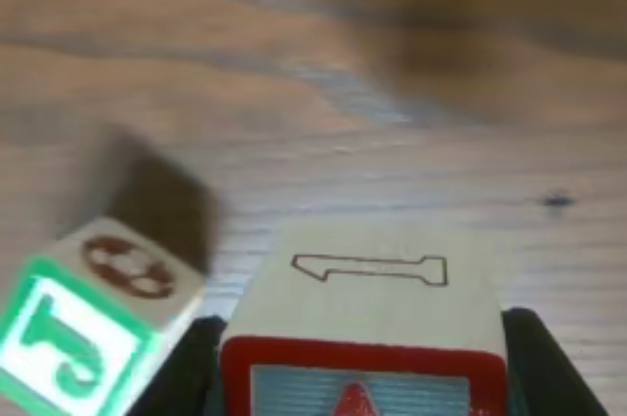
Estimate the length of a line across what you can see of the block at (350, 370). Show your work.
Real span ≈ 2.9 cm
Endpoints: (223, 370), (506, 370)
Span in pixels = 506 - 223 = 283 px
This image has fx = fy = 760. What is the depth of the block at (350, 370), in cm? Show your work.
Depth = focal length * real span / span in pixels = 760 * 2.9 / 283 = 7.8 cm
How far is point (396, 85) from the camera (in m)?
0.163
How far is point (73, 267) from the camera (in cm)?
14.8
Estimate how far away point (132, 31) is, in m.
0.170
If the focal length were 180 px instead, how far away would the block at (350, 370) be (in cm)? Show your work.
Depth = focal length * real span / span in pixels = 180 * 2.9 / 283 = 1.8 cm
